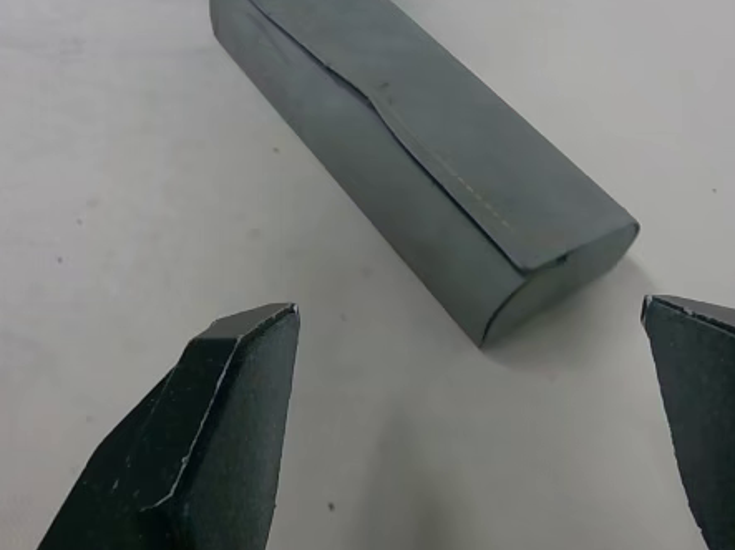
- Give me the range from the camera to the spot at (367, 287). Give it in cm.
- 17.2 cm
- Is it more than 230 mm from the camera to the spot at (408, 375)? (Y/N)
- N
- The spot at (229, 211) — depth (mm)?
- 181 mm
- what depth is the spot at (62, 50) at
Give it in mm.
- 214 mm
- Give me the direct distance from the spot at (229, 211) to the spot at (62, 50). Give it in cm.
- 8.9 cm
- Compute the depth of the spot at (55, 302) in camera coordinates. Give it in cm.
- 15.5 cm
